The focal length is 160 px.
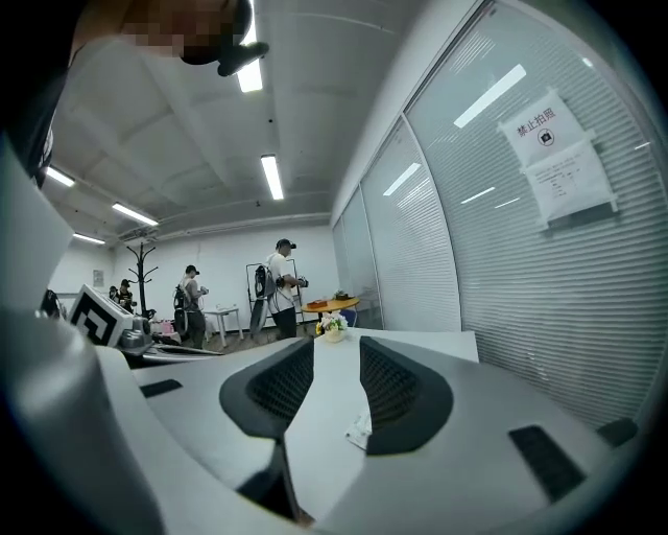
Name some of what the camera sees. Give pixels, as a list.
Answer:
- pack [359, 428]

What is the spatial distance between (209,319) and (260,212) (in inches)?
134.95

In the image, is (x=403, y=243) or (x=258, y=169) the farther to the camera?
(x=258, y=169)

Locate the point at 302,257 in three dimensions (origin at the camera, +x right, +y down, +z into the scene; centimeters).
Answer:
(-92.3, -15.1, 431.2)

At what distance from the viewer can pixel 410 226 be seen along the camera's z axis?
4.005ft

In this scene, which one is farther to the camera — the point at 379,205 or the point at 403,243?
the point at 379,205

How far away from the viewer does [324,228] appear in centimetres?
454.6

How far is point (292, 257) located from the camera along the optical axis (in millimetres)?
4276

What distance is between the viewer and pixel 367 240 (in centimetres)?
210.9

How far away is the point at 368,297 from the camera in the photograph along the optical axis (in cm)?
233.9

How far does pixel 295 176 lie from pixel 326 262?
7.947 feet

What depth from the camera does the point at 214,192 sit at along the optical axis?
3605 millimetres

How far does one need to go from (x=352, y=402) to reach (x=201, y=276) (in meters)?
5.184

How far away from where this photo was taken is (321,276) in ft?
14.140

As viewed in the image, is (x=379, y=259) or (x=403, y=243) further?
(x=379, y=259)

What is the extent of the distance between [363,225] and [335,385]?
1959 mm

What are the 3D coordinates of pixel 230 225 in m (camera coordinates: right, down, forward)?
(-2.807, -1.009, 3.696)

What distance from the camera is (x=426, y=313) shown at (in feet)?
3.785
